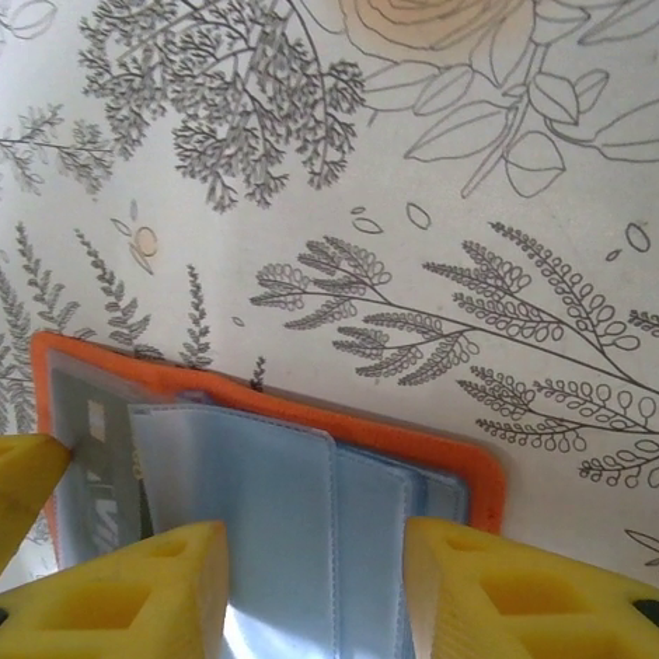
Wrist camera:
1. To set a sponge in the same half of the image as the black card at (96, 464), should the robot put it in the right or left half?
left
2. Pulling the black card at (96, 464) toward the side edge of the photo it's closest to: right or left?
left
